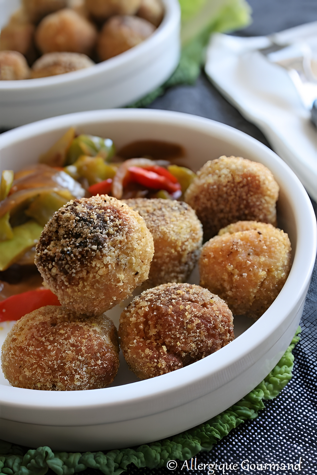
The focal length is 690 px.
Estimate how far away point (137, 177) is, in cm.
30.3
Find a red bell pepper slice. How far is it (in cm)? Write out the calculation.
Position in the image: (152, 179)
Opposite edges: (129, 171), (179, 189)
Apparent span = √((179 − 129)² + (189 − 171)²) = 53 px
Physical span ≈ 2.4 cm
Depth = focal length × physical span / apparent span = 690 × 2.4 / 53 = 31.2 cm
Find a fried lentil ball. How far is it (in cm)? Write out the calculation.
Position in the image: (94, 253)
Opposite edges: (58, 297), (131, 210)
Apparent span = √((131 − 58)² + (297 − 210)²) = 114 px
Physical span ≈ 3.9 cm
Depth = focal length × physical span / apparent span = 690 × 3.9 / 114 = 23.6 cm
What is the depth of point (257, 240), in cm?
25.8
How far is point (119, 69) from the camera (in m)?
0.35
